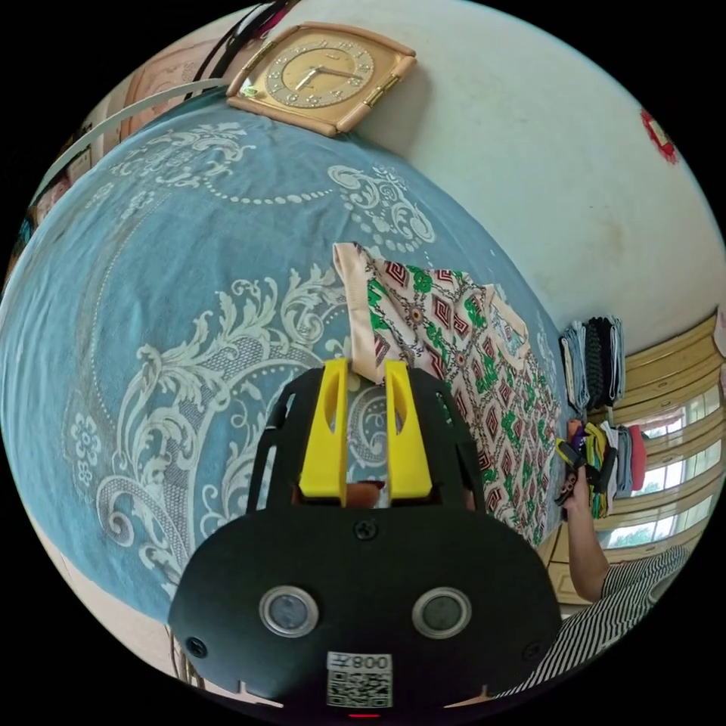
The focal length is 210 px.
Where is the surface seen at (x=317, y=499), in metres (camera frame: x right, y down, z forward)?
(-0.016, 0.043, 0.061)

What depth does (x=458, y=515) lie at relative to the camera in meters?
0.048

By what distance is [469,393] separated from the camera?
0.826 feet

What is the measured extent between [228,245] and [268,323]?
3.58 inches

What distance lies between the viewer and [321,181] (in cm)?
23.2

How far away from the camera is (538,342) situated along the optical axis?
523mm

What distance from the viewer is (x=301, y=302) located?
0.578 feet

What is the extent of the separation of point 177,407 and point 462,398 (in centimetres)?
28.0

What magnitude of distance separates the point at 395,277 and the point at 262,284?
0.158 m

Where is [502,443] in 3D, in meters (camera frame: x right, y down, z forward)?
(0.216, 0.116, 0.280)

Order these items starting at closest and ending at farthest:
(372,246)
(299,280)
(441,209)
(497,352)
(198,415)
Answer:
(198,415)
(299,280)
(372,246)
(497,352)
(441,209)

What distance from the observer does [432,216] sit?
355 millimetres

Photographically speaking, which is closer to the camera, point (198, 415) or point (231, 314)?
point (198, 415)

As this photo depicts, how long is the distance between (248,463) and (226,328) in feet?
0.329

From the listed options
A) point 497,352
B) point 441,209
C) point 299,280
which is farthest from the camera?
point 441,209

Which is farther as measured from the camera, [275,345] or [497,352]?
[497,352]

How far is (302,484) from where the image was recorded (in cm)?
6.2

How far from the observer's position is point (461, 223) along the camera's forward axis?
42.5cm

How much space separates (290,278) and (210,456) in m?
0.159

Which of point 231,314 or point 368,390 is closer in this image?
point 231,314

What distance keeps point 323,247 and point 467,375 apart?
232 mm

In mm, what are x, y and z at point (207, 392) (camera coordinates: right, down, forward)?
(-109, 16, 122)

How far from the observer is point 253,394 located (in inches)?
5.47
